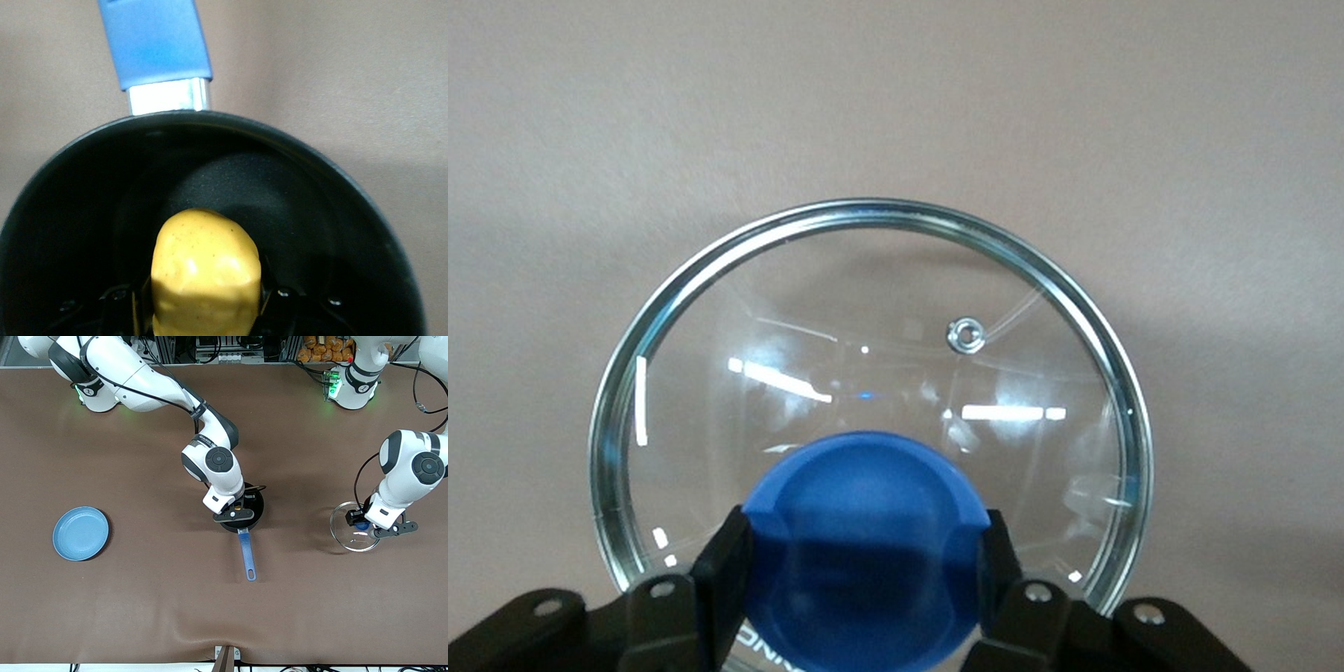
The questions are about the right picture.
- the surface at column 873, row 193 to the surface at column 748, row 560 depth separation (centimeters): 10.8
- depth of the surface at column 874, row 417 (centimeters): 25.8
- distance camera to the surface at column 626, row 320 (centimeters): 26.2
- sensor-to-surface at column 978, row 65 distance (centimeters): 25.1
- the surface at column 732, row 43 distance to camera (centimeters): 24.9
